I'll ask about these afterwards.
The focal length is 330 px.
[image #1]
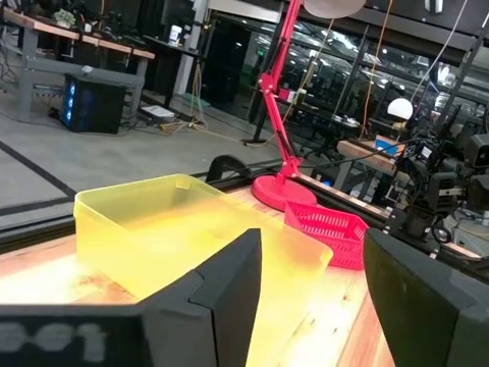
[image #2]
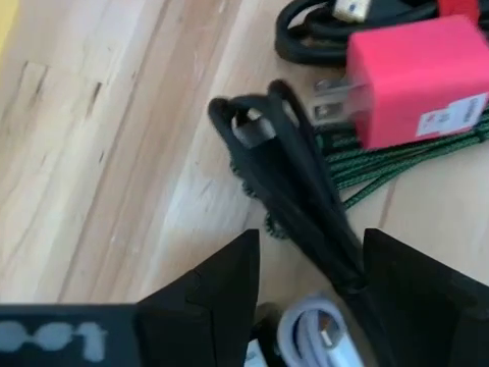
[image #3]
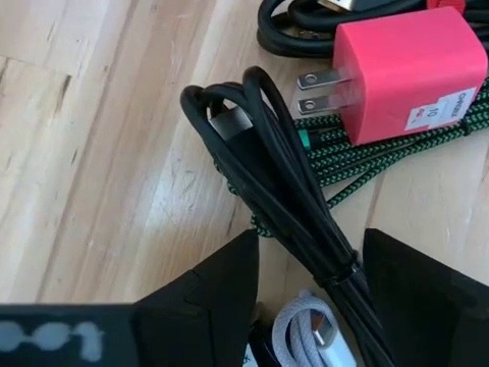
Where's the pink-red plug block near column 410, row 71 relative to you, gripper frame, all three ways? right by 2.7 cm, up by 5.4 cm, forward by 0.6 cm
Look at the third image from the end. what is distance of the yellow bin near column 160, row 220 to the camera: 45.5 cm
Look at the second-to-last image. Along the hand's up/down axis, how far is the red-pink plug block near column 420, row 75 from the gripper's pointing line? up by 5.3 cm
